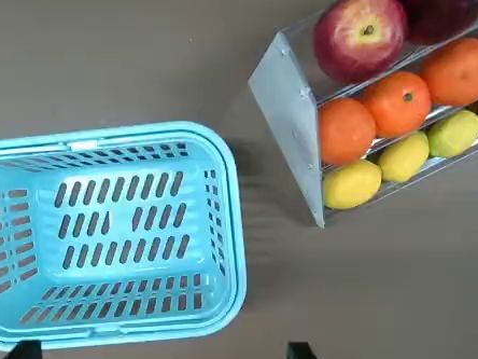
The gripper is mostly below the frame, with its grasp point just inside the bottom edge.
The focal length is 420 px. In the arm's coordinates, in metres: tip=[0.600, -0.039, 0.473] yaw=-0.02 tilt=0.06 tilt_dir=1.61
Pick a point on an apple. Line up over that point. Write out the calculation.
Apple: at (361, 31)
Spot straight below the gripper: (190, 226)
Gap right in the image ≈ 0.151 m
Gap up in the image ≈ 0.190 m
Image right, in the arm's axes = (cos(yaw), sin(yaw)) = (cos(-0.02), sin(-0.02)) = (1.000, -0.020)
Image up, in the arm's axes = (-sin(yaw), cos(yaw)) = (0.020, 1.000)
Move = gap right * image right + gap up * image up = 0.151 * (1.000, -0.020) + 0.190 * (0.020, 1.000) = (0.155, 0.187) m
New position = tip + move = (0.600, -0.039) + (0.155, 0.187) = (0.755, 0.148) m
Length of the move = sqrt(0.155^2 + 0.187^2) = 0.243 m
Lined up to begin with (within 0.02 m)? 0.243 >= 0.02, so no
